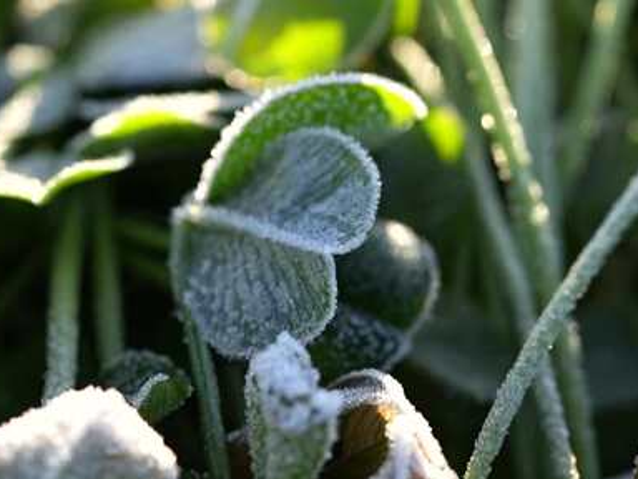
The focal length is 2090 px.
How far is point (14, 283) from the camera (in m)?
0.177
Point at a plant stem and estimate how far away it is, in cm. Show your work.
Position in the image: (65, 305)
Edges: (57, 395), (73, 200)
Span in pixels = sqrt((73 - 57)**2 + (395 - 200)**2) = 196 px
Real span ~ 1.5 cm
Distance = focal length * real span / span in pixels = 2090 * 1.5 / 196 = 16.0 cm
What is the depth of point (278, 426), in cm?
12.8
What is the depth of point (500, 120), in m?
0.166
